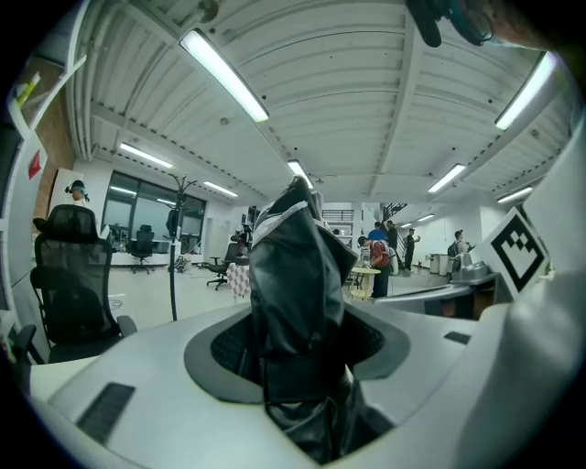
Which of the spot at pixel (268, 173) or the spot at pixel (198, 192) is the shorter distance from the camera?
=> Looks like the spot at pixel (268, 173).
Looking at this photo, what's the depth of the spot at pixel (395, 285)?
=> It's about 10.6 ft away.
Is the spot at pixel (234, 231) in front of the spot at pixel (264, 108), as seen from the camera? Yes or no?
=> no
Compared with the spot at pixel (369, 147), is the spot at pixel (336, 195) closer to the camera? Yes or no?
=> no
